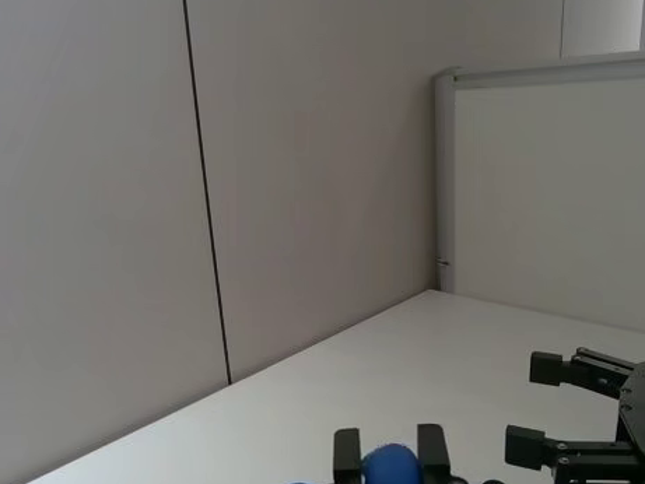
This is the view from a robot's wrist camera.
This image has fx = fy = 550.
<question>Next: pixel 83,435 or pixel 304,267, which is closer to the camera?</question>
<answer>Pixel 83,435</answer>
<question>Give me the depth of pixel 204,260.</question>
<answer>Approx. 0.586 meters</answer>
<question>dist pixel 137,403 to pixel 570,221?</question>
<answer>Approx. 0.591 meters</answer>
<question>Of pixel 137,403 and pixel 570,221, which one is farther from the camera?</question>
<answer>Pixel 570,221</answer>
